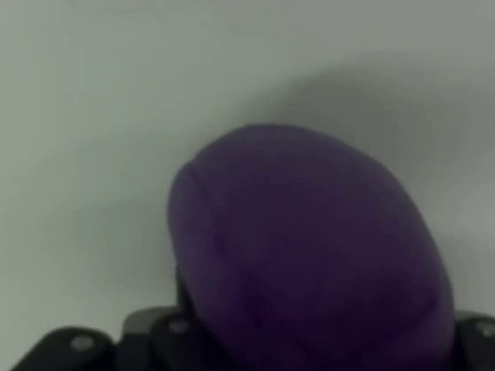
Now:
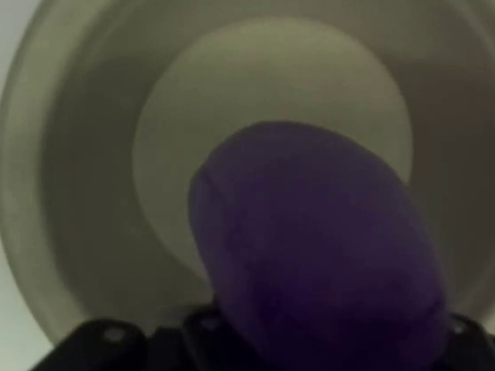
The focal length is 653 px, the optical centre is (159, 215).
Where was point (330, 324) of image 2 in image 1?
moved
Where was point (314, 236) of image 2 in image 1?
moved
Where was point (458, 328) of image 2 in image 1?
on the gripper
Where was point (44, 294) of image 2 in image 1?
out of view
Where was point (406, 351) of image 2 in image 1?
on the gripper
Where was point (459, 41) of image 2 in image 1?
out of view
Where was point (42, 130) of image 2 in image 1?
out of view
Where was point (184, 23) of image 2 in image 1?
out of view
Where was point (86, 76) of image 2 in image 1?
out of view
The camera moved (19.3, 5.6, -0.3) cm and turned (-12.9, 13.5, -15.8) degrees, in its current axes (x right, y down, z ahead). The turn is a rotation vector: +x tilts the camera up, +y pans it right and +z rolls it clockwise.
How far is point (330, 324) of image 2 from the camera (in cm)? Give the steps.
In image 1: it moved, so can't triangulate
Depth ≈ 12.0 cm
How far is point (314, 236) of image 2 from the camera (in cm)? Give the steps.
In image 1: it moved, so can't triangulate
Depth ≈ 12.8 cm
